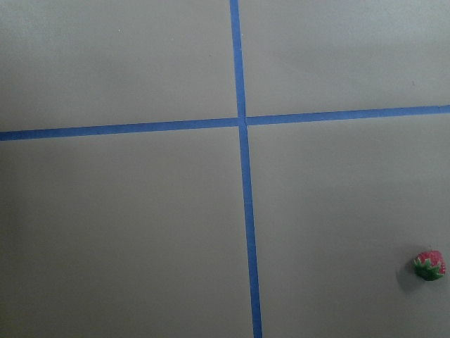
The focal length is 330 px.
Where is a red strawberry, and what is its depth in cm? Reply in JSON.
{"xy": [429, 263], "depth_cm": 34.7}
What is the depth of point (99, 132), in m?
0.368
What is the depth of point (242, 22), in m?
0.379
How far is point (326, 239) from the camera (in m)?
0.372
